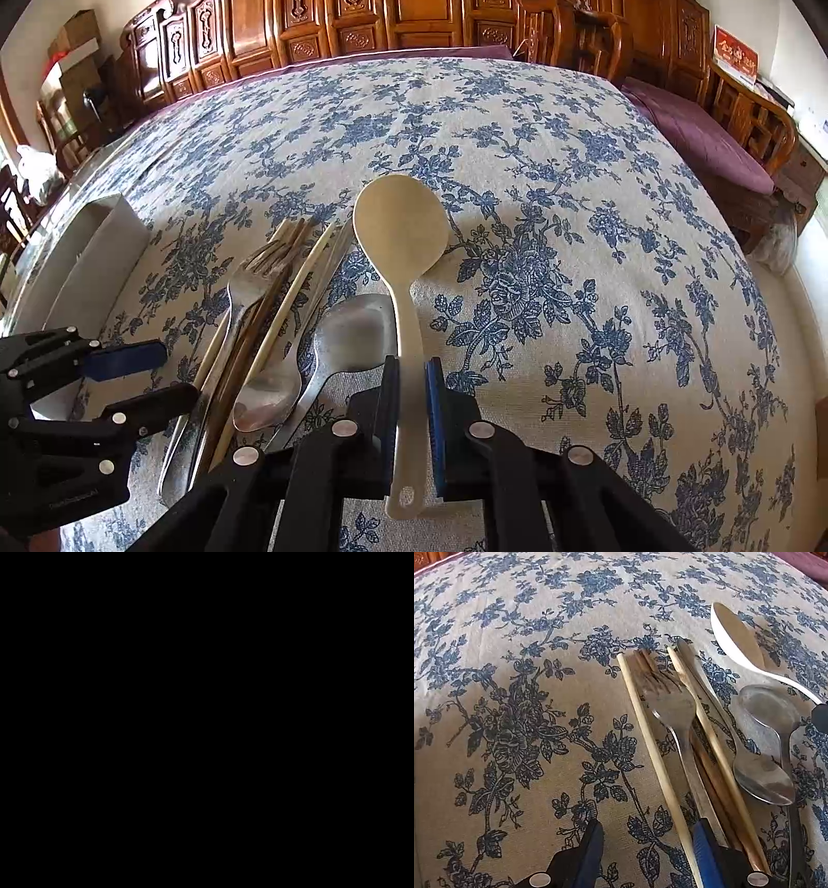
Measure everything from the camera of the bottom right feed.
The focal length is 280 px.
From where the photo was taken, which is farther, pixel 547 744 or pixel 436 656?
pixel 436 656

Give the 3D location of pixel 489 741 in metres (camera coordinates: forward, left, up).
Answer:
(0.157, 0.080, -0.011)

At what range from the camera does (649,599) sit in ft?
0.83

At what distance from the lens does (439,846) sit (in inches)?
4.64

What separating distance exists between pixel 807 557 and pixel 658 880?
1.12 meters

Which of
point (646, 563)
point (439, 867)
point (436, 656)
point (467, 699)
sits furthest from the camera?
point (646, 563)

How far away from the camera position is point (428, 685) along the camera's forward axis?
19.1 centimetres

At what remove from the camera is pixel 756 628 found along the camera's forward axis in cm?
23.0

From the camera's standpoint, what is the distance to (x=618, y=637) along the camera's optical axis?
0.21m

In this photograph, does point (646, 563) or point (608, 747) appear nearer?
point (608, 747)

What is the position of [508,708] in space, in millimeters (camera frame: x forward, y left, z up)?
(172, 72, 9)

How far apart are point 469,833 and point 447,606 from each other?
28.1 cm

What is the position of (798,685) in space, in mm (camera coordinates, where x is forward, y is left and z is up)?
(177, -129, 29)

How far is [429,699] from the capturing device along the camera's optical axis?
0.593 feet

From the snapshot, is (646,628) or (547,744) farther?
(646,628)

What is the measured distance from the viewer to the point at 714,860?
3.15 inches

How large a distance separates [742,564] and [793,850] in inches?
15.13

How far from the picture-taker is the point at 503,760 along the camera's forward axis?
0.15 meters

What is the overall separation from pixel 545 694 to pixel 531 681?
0.02 metres

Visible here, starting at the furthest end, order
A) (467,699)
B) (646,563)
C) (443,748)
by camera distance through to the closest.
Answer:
(646,563)
(467,699)
(443,748)

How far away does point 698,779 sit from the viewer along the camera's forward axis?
136 millimetres

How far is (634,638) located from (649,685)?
58mm

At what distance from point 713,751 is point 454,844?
0.15m
